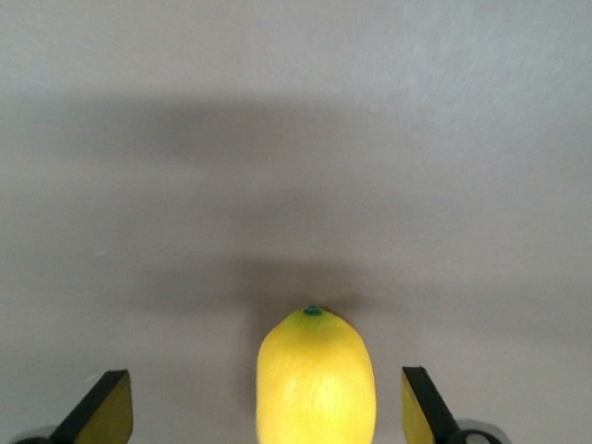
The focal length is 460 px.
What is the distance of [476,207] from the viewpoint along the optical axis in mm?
230

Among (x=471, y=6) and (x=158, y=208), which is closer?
(x=471, y=6)

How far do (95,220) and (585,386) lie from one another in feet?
0.931

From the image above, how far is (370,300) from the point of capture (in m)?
0.249

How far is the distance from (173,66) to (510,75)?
162mm

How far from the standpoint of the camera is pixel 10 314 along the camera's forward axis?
270 millimetres

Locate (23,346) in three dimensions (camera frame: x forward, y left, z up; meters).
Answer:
(0.275, 0.164, -0.075)

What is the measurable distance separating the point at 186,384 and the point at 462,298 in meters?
0.165

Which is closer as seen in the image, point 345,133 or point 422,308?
point 345,133

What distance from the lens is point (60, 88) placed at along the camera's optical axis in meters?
0.231

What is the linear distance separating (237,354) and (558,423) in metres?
0.186

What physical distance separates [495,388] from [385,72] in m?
0.183

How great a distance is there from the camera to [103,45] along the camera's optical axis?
0.732 feet

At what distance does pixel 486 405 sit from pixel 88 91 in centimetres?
27.4

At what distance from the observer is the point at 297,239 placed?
0.796ft

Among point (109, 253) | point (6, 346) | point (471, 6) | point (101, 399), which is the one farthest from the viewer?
point (6, 346)

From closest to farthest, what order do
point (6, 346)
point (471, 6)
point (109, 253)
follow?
point (471, 6)
point (109, 253)
point (6, 346)

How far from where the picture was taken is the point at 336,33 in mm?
213

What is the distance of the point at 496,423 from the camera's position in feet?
0.863

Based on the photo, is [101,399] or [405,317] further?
[405,317]

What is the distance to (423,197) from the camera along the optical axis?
0.231 metres

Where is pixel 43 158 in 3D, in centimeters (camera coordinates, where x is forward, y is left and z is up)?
(24.2, 13.5, 3.4)

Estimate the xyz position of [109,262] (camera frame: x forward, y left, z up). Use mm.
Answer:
(255, 104, -22)
